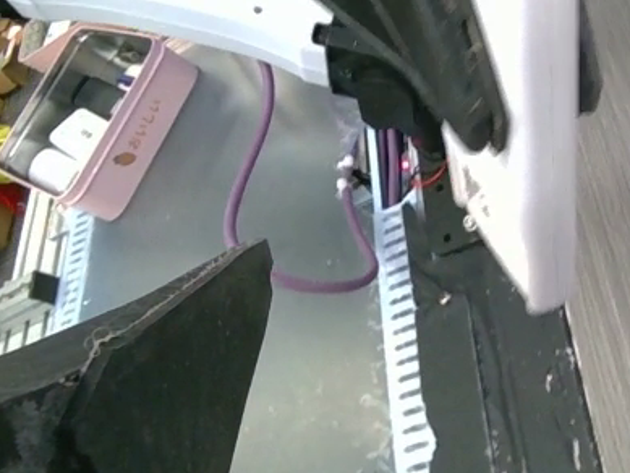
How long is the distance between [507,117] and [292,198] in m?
0.46

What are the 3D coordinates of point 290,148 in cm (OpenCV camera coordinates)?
(-1.9, -7.7, 62.2)

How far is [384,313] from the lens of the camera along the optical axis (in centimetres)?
49.0

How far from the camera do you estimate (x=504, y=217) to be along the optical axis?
171mm

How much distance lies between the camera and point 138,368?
9.9 cm

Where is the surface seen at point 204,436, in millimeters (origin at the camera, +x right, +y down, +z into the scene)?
(-17, 32, 123)

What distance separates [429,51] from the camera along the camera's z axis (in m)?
0.15

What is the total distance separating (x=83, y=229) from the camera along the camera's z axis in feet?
2.56

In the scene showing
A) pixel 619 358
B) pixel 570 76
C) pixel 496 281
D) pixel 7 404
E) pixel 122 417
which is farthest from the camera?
pixel 496 281

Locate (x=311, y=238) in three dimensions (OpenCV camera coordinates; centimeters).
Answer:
(0.0, 0.1, 56.3)

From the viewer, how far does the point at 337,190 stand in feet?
1.85

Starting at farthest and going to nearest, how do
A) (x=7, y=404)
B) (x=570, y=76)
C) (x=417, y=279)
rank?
(x=417, y=279), (x=570, y=76), (x=7, y=404)

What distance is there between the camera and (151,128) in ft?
2.41

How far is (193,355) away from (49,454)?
0.122 ft

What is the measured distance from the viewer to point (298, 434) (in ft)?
1.65

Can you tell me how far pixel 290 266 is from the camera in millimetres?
568

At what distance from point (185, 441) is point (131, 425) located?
0.02 metres

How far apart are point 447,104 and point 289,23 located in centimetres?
26.8

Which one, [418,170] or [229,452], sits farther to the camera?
[418,170]

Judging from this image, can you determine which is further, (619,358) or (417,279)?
(417,279)

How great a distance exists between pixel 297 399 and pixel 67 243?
14.89 inches

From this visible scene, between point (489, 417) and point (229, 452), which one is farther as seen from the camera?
point (489, 417)

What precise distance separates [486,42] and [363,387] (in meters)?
0.37
